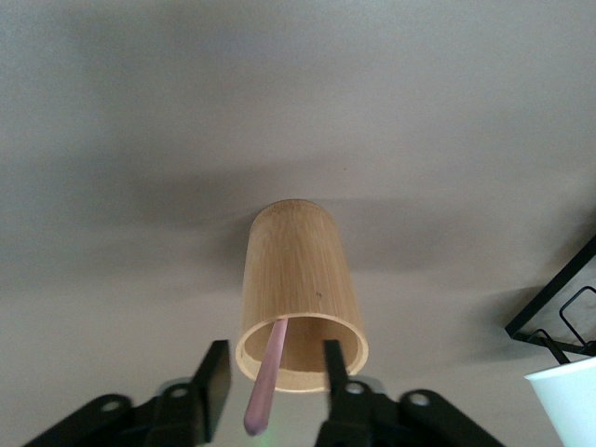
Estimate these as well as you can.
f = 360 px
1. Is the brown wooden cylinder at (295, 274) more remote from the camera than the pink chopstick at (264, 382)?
yes
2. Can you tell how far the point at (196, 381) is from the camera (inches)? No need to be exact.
5 inches
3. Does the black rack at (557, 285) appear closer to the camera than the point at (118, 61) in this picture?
no
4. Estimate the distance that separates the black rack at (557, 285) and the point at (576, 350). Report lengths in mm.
133 millimeters
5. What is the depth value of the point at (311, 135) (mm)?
271 millimeters
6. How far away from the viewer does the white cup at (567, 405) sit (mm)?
298 millimeters
